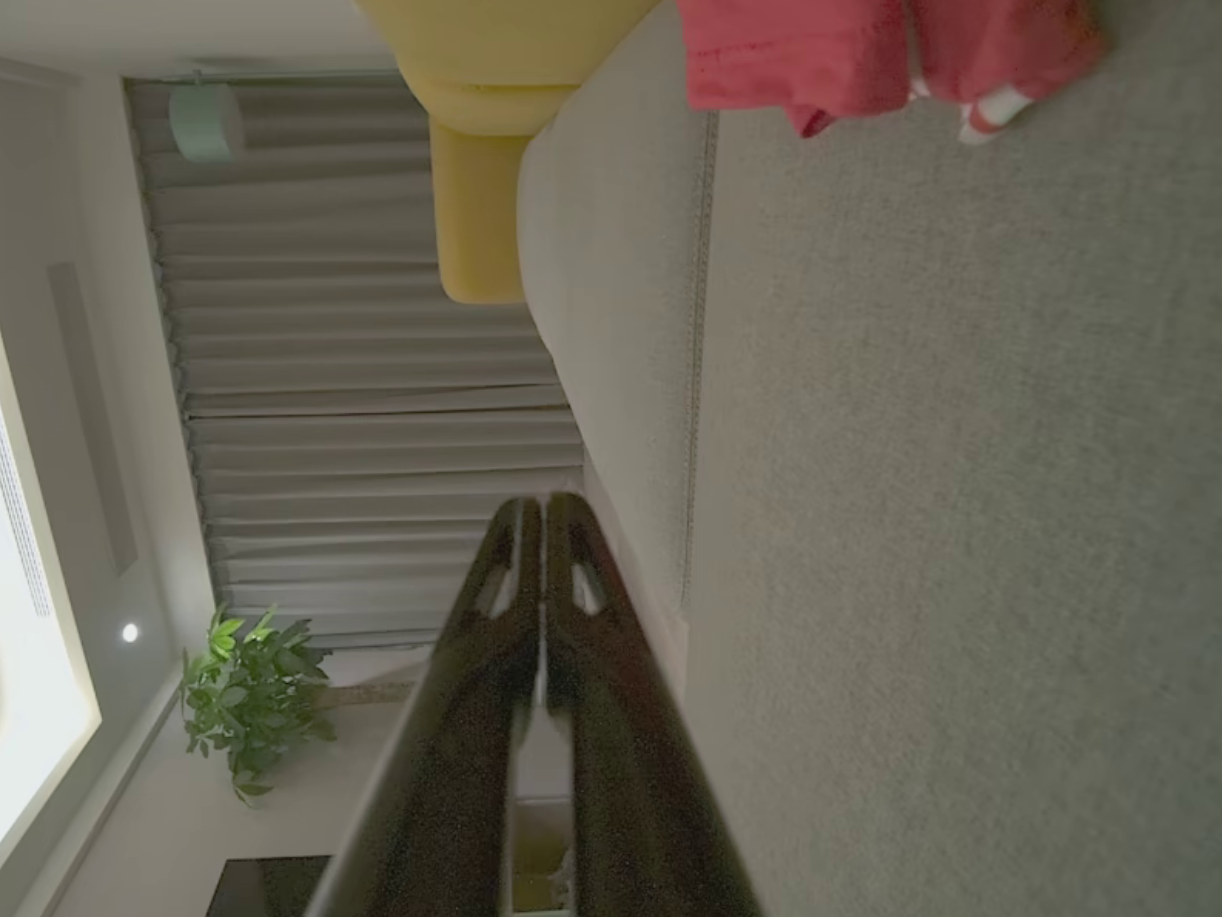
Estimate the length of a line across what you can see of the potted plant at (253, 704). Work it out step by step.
Physical span ≈ 58.4 cm
Opposite edges: (184, 710), (316, 700)
Apparent span = √((316 - 184)² + (710 - 700)²) = 132 px
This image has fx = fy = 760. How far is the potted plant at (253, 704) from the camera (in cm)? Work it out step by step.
Depth = focal length × physical span / apparent span = 760 × 58.4 / 132 = 336.2 cm
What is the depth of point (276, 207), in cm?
355.9
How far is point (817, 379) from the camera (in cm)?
24.3
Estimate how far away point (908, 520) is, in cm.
19.4
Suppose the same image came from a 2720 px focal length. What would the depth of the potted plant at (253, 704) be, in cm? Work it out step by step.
Depth = focal length × physical span / apparent span = 2720 × 58.4 / 132 = 1203.4 cm
